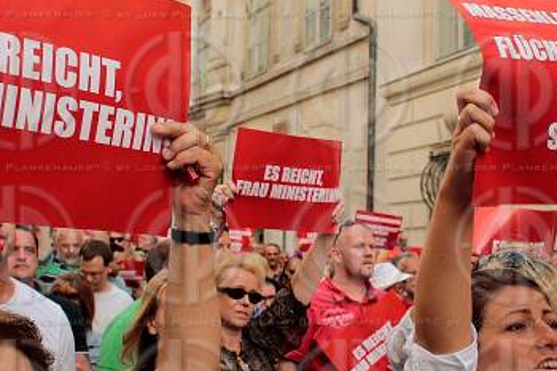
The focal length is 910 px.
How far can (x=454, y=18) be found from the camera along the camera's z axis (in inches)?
445

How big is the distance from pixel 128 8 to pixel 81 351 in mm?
2612

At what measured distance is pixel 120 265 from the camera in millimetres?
7500

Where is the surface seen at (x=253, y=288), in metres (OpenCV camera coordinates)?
(-0.09, 0.39, 3.41)

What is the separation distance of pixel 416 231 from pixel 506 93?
31.9 feet

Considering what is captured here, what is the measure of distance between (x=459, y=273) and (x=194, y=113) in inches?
784

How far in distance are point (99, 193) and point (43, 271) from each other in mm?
4518

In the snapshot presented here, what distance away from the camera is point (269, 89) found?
1744 centimetres

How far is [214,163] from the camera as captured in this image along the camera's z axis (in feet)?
5.93

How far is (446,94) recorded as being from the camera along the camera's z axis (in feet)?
36.5

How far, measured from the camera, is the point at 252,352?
137 inches

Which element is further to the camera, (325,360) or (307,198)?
(307,198)

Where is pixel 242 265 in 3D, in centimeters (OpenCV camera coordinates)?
(-14, 31, 352)

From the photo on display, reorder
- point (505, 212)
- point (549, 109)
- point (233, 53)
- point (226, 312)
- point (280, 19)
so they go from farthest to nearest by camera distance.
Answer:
point (233, 53)
point (280, 19)
point (505, 212)
point (226, 312)
point (549, 109)

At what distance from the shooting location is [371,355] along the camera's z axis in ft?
13.1

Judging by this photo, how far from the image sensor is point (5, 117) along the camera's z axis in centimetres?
169

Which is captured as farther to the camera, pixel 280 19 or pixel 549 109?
pixel 280 19

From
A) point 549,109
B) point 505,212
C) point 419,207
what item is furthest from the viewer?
point 419,207

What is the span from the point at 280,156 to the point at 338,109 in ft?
31.5

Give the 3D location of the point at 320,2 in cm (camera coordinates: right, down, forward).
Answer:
(71, -309, 1536)

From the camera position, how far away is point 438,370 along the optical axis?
1.68m

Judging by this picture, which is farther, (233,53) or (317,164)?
(233,53)

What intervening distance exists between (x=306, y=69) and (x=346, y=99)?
174cm
